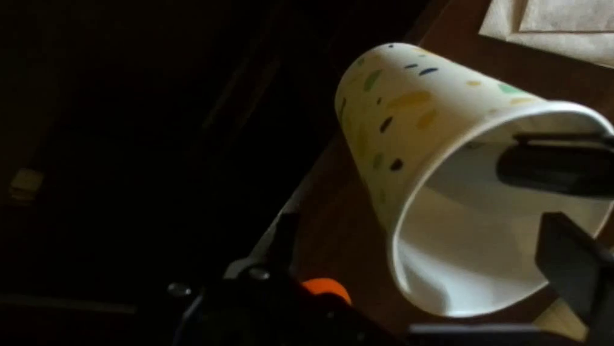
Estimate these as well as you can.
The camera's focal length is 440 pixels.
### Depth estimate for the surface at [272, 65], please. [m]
0.462 metres

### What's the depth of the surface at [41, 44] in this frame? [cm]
42.0 centimetres

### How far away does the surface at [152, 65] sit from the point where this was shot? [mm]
448 millimetres

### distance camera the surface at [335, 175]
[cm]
25.1 centimetres

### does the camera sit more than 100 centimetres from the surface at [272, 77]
no

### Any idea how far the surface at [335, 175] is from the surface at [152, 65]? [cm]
27.9 centimetres

